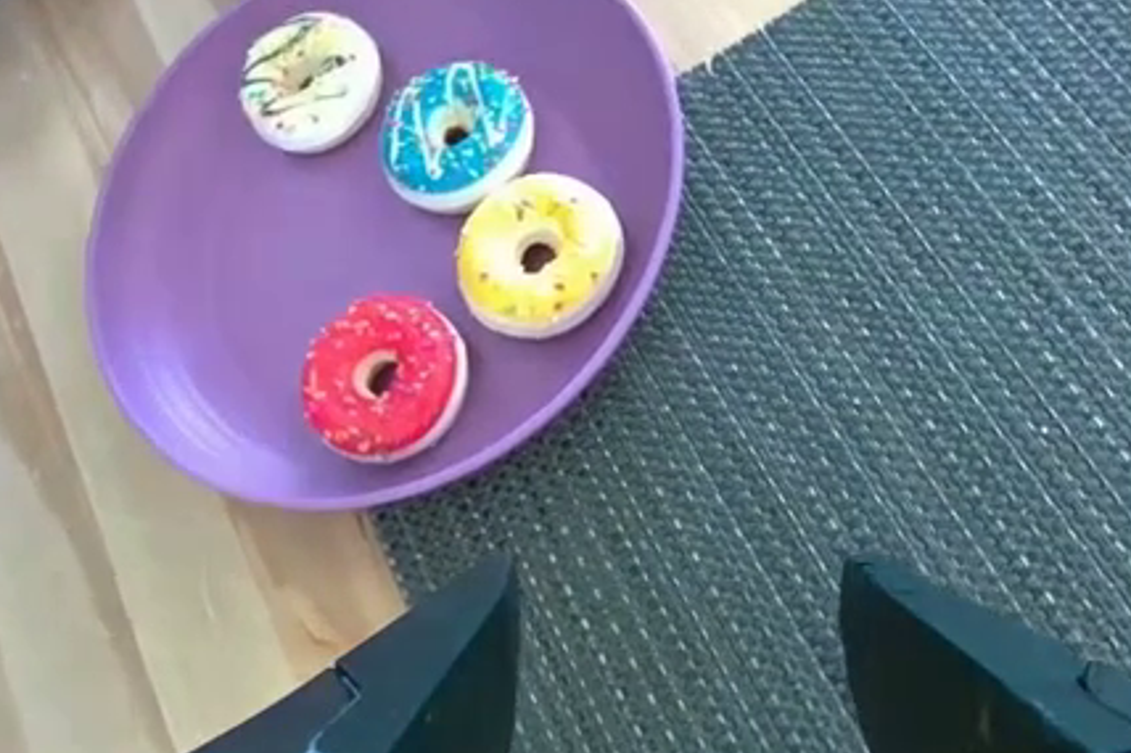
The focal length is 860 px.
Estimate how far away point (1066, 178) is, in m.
0.240
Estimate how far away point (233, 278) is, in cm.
28.4
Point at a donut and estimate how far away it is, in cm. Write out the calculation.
Location: (458, 114)
Edge pixels: (389, 181), (519, 87)
Size in the image = sqrt((519 - 389)^2 + (181 - 87)^2) = 160 px
Actual size: about 4.9 cm
Depth = focal length * actual size / size in the image = 860 * 4.9 / 160 = 26.3 cm
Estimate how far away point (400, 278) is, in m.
0.272
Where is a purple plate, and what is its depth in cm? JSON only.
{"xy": [247, 233], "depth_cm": 28.7}
